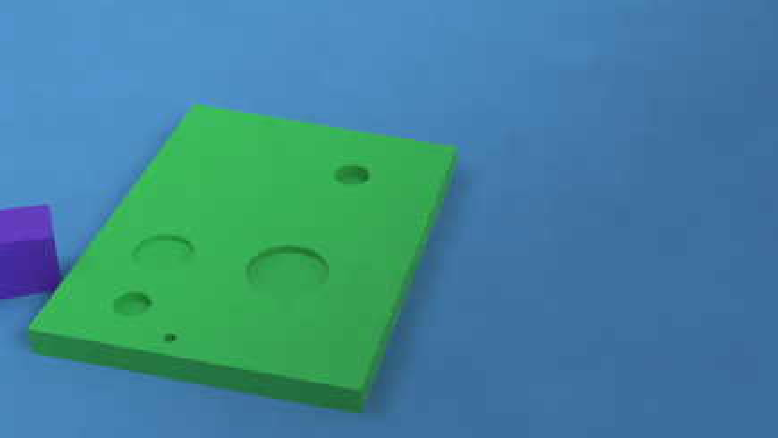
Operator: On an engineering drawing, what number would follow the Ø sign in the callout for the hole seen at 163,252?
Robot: approximately 0.029 metres
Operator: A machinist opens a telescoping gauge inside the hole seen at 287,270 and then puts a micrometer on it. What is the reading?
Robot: approximately 0.040 metres
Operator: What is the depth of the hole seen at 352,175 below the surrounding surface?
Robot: approximately 0.008 metres
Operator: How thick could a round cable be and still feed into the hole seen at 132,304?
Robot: approximately 0.018 metres
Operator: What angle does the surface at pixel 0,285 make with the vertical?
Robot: approximately 0°
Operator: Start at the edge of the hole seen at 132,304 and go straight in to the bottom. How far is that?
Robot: approximately 0.006 metres
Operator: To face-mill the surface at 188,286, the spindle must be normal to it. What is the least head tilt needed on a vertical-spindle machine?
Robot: approximately 0°
